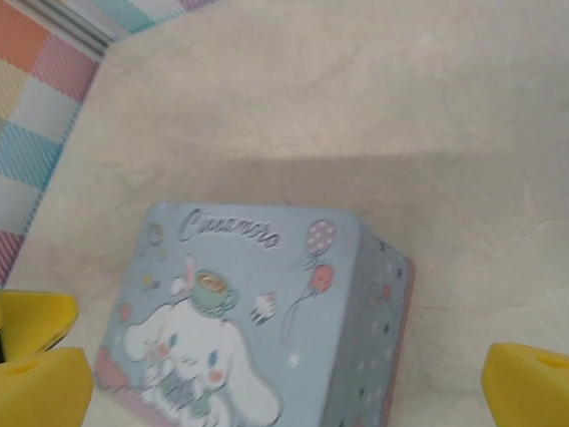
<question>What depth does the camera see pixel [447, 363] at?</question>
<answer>Roughly 20.2cm.</answer>
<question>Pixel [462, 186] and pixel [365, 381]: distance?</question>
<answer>Roughly 12.3cm.</answer>
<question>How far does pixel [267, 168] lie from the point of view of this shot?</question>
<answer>Roughly 33.2cm.</answer>
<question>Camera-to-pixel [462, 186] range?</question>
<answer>Roughly 22.8cm.</answer>
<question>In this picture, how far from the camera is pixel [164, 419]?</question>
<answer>Roughly 20.3cm.</answer>
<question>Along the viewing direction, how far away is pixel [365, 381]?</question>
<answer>Roughly 18.2cm.</answer>
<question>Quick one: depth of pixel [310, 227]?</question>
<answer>Roughly 18.8cm.</answer>
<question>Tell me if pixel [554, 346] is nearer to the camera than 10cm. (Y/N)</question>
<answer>N.</answer>
